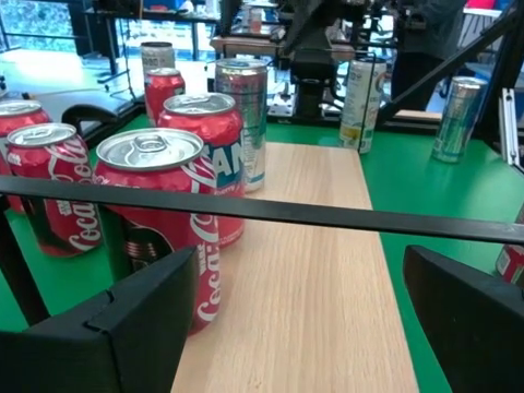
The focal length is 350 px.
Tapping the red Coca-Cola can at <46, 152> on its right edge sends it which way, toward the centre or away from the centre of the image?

away from the centre

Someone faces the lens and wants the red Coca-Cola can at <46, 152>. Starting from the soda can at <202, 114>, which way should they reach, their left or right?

right

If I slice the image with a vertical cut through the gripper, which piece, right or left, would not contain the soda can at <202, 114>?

right

